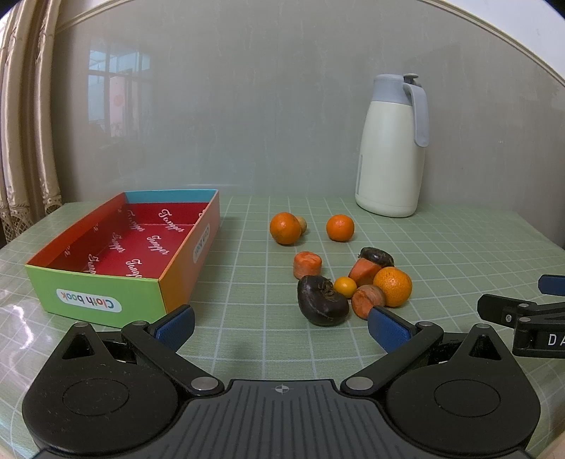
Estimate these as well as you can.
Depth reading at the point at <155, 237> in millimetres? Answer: 344 millimeters
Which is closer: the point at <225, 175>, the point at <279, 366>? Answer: The point at <279, 366>
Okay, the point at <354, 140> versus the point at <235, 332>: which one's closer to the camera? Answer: The point at <235, 332>
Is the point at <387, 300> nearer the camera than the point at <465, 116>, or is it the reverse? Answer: The point at <387, 300>
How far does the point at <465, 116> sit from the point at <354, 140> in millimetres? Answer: 310 millimeters
